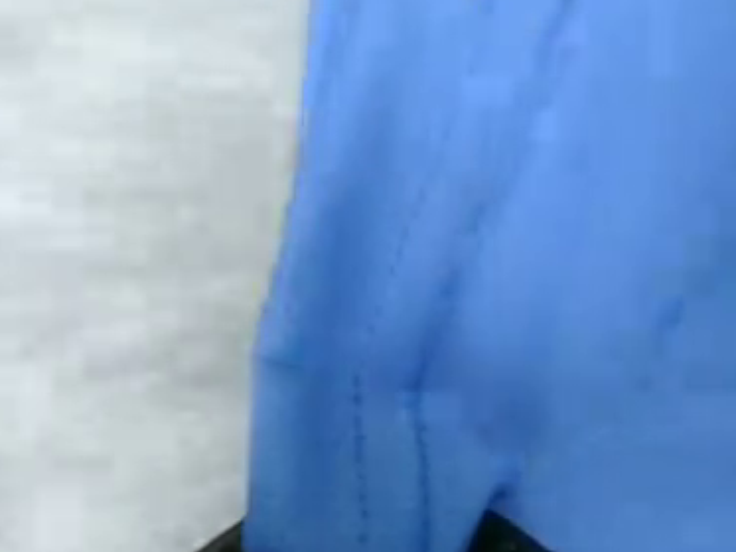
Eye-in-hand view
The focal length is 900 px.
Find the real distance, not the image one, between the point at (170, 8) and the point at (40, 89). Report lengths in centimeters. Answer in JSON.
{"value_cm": 1.8}
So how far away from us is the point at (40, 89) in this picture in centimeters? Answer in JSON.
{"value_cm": 10.8}
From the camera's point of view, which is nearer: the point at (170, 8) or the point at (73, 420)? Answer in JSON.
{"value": "point at (170, 8)"}
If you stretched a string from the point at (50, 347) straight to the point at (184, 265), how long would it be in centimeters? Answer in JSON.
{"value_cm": 2.4}
